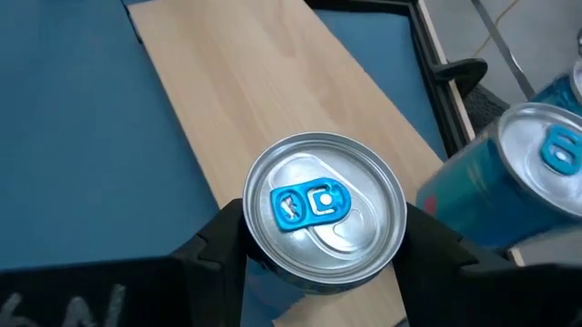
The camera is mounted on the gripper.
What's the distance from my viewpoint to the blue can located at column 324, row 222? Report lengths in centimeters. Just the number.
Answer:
9.4
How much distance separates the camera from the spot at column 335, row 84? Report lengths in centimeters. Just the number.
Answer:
29.2
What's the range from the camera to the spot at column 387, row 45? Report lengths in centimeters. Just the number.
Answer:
39.2
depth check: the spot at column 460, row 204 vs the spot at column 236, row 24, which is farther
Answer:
spot at column 236, row 24
